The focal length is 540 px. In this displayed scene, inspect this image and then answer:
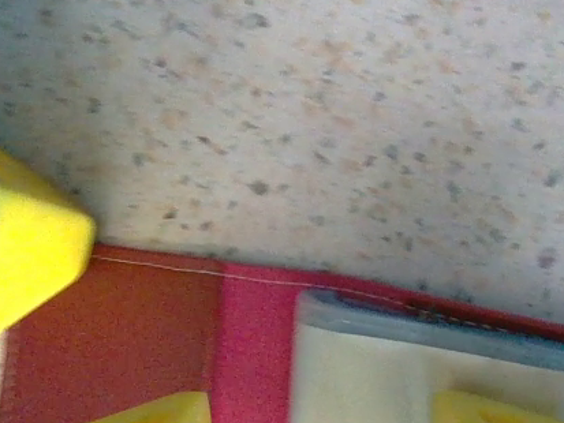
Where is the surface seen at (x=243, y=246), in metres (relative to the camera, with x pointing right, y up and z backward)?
(-0.009, -0.008, -0.123)

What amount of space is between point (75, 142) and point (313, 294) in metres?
0.07

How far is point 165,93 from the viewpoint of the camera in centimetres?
12.6

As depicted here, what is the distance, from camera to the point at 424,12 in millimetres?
109

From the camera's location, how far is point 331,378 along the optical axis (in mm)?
107

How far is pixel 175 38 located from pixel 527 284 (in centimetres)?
9.4

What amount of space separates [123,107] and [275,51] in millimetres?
39

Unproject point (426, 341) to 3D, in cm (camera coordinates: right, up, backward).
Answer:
(2.7, -2.5, -9.9)

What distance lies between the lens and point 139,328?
132 millimetres

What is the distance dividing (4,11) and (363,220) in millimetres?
103

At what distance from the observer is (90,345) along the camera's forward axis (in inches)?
5.37

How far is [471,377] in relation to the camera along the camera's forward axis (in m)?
0.10

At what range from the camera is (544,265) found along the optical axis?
106mm

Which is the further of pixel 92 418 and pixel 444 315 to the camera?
pixel 92 418

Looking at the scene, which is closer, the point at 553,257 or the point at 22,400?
the point at 553,257

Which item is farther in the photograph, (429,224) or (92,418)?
(92,418)

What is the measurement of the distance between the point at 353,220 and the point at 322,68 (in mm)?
33

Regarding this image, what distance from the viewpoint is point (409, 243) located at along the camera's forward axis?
4.45 inches

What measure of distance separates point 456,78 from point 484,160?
1.8 cm

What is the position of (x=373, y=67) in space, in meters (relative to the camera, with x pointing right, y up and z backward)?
(0.019, 0.030, -0.112)

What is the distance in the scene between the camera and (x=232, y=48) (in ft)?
0.40
